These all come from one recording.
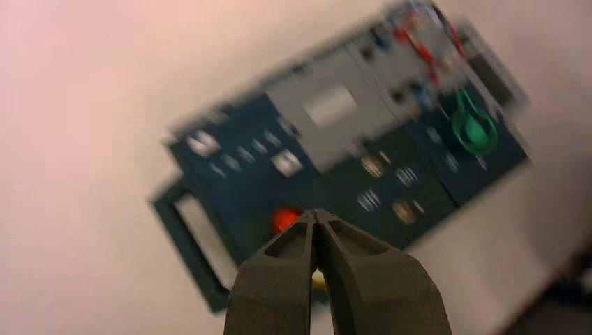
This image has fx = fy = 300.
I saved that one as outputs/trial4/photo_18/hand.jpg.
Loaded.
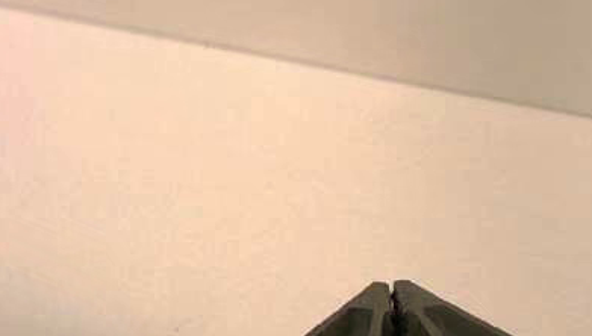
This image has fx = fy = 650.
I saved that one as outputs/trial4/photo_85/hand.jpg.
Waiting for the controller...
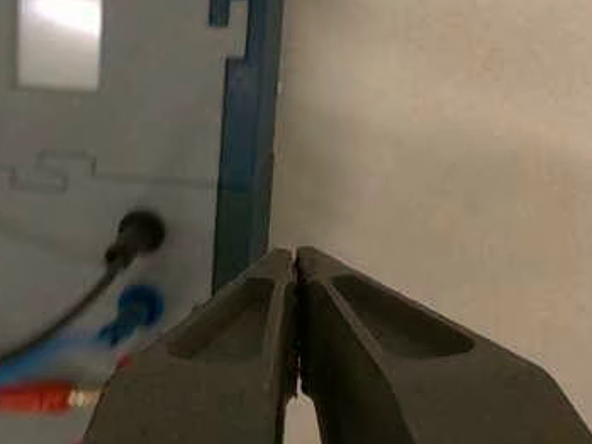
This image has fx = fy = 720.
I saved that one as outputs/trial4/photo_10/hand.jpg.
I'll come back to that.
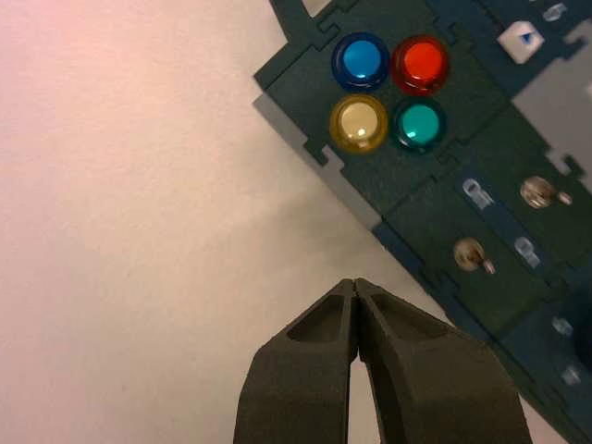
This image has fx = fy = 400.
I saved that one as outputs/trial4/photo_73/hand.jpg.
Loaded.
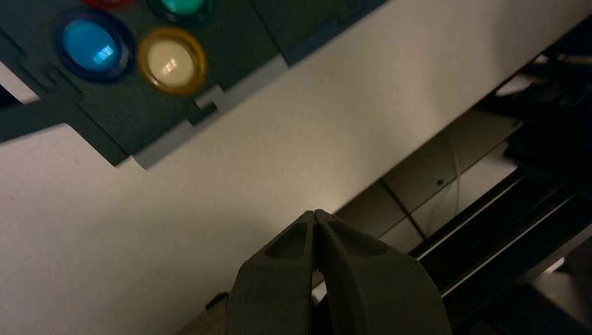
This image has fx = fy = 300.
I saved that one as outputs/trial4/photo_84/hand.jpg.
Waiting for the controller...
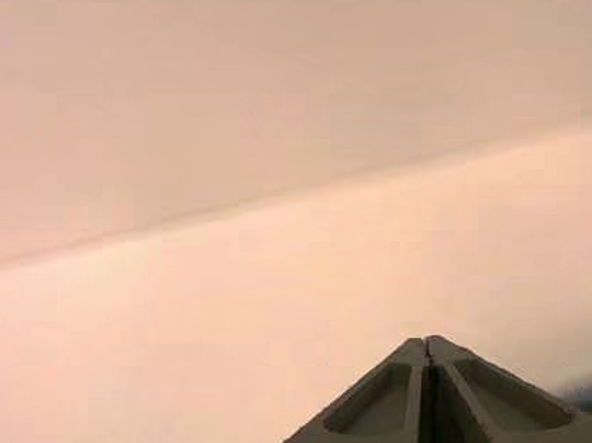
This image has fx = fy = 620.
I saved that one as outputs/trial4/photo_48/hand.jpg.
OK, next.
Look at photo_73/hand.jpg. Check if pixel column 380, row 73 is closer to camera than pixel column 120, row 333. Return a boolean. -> True
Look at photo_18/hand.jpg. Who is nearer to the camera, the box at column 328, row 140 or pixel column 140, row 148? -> The box at column 328, row 140.
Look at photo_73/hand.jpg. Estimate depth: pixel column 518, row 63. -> 21.4cm.
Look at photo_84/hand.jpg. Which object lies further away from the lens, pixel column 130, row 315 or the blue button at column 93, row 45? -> Pixel column 130, row 315.
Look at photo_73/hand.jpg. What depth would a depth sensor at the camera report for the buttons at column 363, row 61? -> 21.1cm.
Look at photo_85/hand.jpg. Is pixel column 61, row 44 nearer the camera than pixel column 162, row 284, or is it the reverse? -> Pixel column 162, row 284.
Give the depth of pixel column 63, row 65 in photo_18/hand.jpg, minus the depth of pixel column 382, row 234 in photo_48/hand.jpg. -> -24.4cm.
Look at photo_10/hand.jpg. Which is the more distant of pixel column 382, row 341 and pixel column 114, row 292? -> Pixel column 114, row 292.
